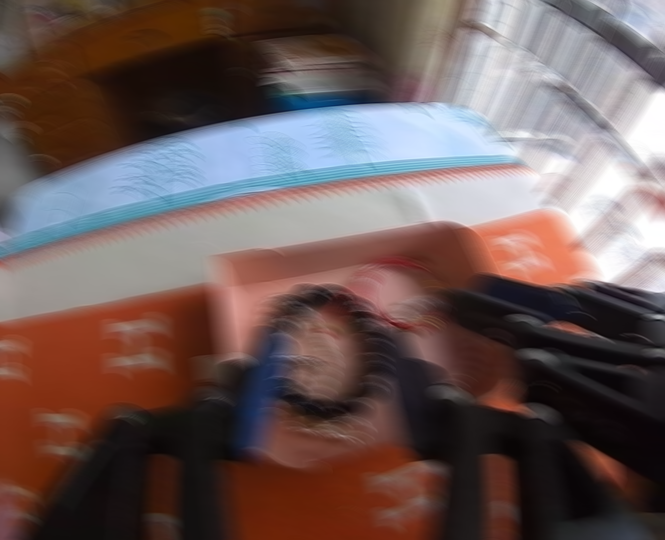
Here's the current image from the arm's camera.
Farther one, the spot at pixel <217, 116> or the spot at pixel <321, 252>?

the spot at pixel <217, 116>

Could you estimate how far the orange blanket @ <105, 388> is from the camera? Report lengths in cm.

17.7cm

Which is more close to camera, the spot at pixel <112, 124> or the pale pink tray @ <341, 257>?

the pale pink tray @ <341, 257>

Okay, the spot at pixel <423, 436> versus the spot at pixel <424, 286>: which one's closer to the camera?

the spot at pixel <423, 436>

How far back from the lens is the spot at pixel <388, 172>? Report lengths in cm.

30.2cm

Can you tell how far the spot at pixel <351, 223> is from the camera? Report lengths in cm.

26.6cm

